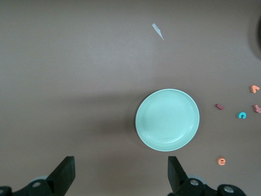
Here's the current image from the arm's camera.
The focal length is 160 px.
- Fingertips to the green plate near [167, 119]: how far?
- about 35.4 centimeters
